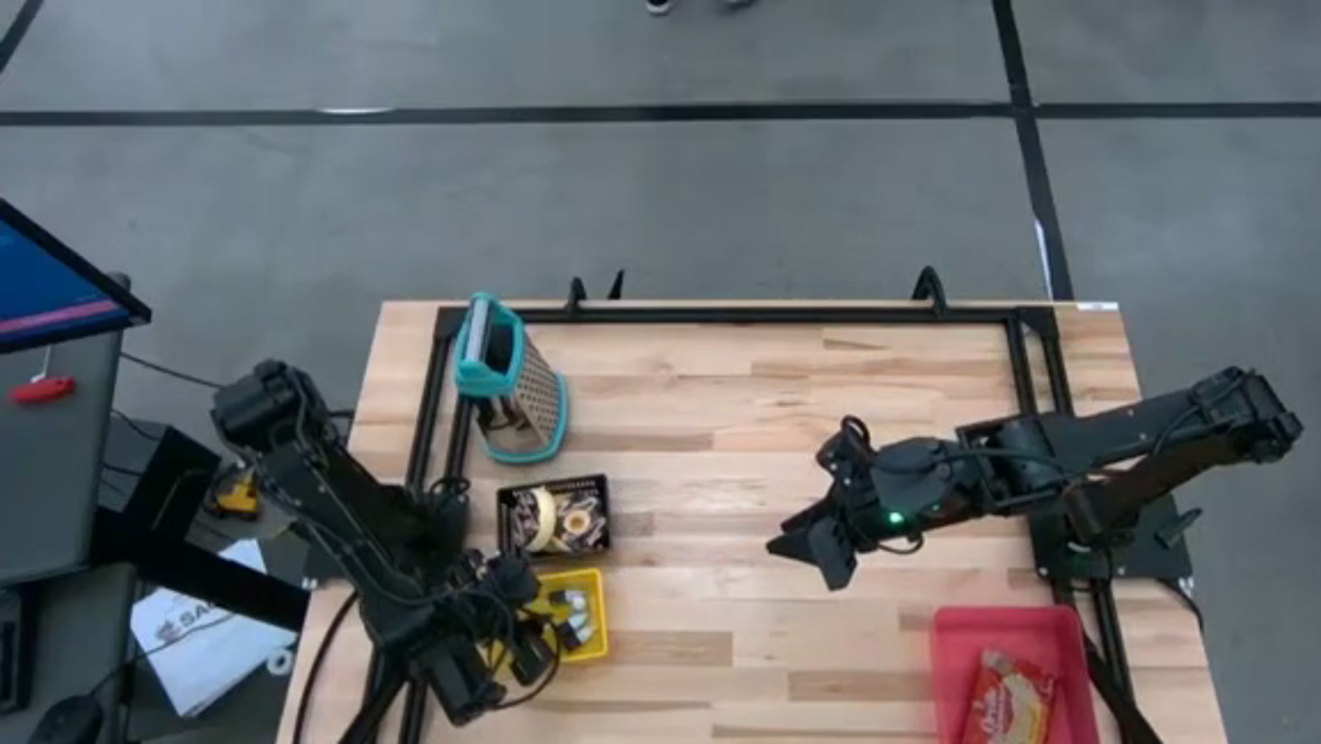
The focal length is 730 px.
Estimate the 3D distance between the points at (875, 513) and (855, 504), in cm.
2.0
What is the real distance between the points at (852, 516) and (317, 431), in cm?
51.8
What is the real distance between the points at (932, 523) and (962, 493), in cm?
6.7
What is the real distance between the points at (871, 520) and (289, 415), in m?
0.566
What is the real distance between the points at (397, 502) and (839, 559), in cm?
56.3
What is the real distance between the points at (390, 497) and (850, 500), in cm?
56.3
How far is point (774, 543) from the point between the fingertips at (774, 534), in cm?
2.9
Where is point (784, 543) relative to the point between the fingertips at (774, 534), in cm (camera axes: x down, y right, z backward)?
0.3, 0.7, 3.6
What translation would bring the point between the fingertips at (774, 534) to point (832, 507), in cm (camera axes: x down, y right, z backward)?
-2.8, 5.7, 0.4
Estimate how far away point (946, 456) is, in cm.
56.4
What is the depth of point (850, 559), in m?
0.626
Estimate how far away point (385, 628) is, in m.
0.703
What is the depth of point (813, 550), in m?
0.620
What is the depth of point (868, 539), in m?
0.674
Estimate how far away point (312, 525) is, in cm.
67.4
